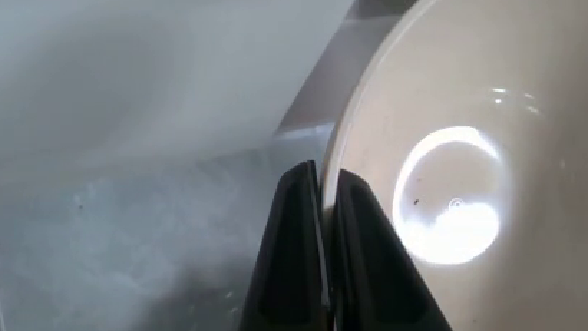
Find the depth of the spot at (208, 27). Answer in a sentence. The spot at (208, 27) appears at a camera distance of 34.0 centimeters.
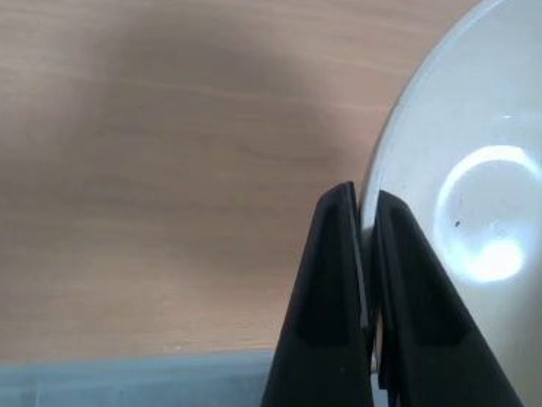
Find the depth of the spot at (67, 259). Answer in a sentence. The spot at (67, 259) appears at a camera distance of 25.2 centimeters.
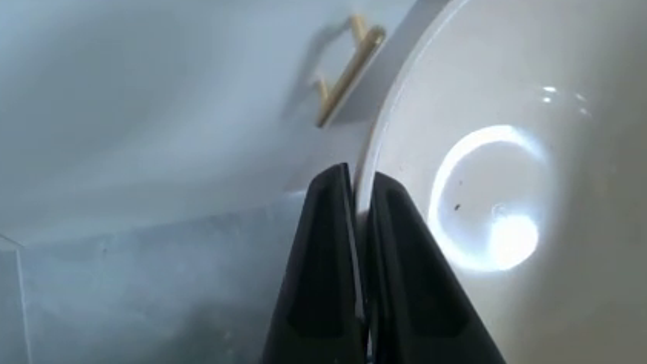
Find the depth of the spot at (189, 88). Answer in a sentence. The spot at (189, 88) appears at a camera distance of 36.8 centimeters.
